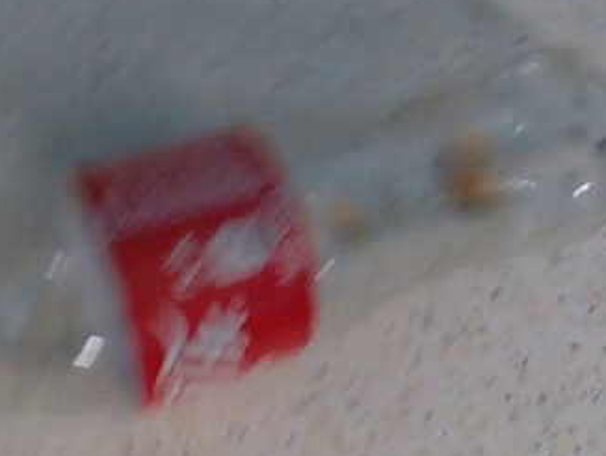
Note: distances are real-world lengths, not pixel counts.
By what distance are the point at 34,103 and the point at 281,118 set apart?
0.254 feet

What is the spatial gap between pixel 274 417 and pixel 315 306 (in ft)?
0.205

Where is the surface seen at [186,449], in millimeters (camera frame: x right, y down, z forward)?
(-34, 64, 204)

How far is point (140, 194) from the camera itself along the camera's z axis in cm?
15.5

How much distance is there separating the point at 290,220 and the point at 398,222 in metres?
0.089

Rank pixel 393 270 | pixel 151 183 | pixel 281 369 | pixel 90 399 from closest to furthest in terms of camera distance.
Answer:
pixel 151 183, pixel 90 399, pixel 281 369, pixel 393 270

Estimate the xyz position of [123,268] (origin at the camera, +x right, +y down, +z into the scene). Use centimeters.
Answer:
(-3.7, 0.8, 14.7)

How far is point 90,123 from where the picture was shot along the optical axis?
0.704ft

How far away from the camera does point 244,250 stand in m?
0.157

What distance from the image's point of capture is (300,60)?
0.246 meters

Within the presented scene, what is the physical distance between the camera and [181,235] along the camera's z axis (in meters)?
0.153

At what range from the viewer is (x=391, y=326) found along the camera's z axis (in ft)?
0.778

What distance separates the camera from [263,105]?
237mm

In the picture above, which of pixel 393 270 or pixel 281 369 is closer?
pixel 281 369

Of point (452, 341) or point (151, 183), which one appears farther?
point (452, 341)

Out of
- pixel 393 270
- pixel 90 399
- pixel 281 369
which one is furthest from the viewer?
pixel 393 270

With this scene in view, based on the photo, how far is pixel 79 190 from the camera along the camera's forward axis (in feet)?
0.512

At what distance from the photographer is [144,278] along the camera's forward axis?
14.8cm

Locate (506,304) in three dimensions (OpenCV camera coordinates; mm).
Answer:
(69, 27, 255)

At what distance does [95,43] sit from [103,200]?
86 millimetres

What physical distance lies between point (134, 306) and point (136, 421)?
0.222ft

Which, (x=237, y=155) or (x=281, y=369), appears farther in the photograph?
(x=281, y=369)

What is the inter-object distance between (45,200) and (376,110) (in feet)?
0.375
